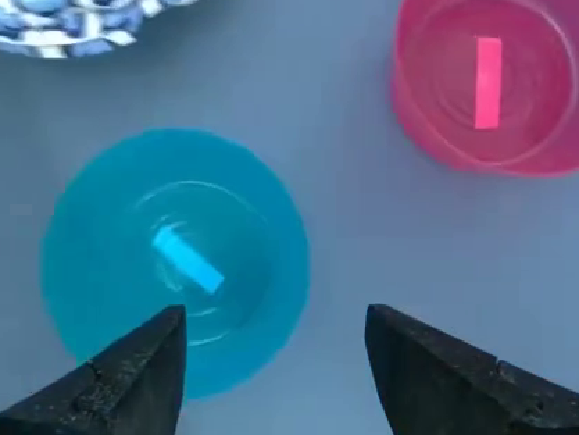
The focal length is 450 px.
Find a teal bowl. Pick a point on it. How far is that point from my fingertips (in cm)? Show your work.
Where the fingertips would meet: pixel (277, 325), depth: about 11.0 cm
Teal bowl: pixel (175, 259), depth: about 25.2 cm
Forward = object depth - fingertip depth = 25.2 - 11.0 = 14.2 cm
Right of the fingertips: about -4.4 cm
Down from the fingertips: about -1.2 cm
Distance = sqrt(forward^2 + right^2 + down^2) = sqrt(14.2^2 + (-4.4)^2 + (-1.2)^2) = 14.9 cm
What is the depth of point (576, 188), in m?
0.249
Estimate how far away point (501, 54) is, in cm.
25.1
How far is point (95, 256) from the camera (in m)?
0.244
